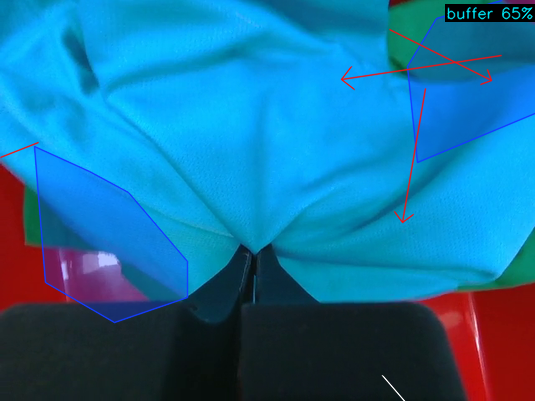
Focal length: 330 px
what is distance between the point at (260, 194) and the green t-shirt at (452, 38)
~6 inches
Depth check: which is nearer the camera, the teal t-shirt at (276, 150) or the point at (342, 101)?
Should be the teal t-shirt at (276, 150).
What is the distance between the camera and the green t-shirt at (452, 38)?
I'd estimate 7 inches.
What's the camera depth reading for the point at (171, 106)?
Depth: 5 inches.
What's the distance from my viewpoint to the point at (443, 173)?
Its depth is about 5 inches.
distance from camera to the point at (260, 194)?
The point at (260, 194) sits about 5 inches away.
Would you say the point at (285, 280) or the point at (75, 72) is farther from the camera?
The point at (75, 72), I'd say.
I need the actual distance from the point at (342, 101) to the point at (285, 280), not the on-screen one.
Approximately 4 inches.
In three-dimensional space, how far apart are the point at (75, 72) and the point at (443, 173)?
Roughly 6 inches in a straight line.
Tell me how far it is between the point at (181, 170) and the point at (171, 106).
Straight line: 1 inch.
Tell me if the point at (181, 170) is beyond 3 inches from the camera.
yes
